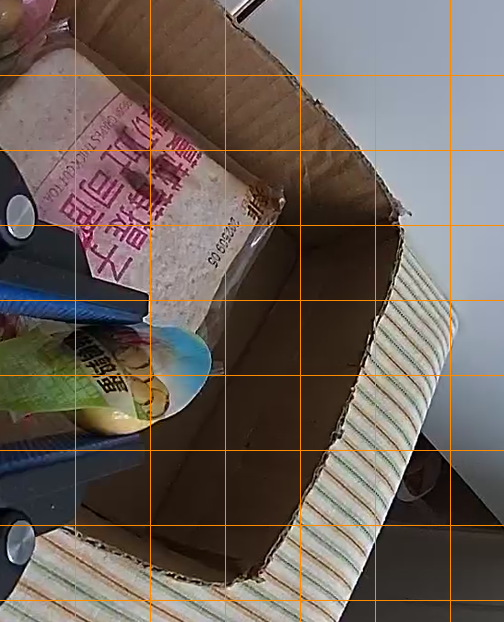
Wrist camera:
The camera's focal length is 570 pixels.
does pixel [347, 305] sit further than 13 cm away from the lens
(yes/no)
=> yes
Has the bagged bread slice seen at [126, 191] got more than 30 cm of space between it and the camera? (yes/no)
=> no
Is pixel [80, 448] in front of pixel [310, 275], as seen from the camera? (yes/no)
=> yes
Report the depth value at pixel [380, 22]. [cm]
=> 23.8 cm
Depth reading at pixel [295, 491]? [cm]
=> 17.0 cm
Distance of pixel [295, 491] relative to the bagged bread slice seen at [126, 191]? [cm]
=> 11.0 cm
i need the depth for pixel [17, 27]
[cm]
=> 19.1 cm
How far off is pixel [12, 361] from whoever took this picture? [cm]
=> 10.0 cm
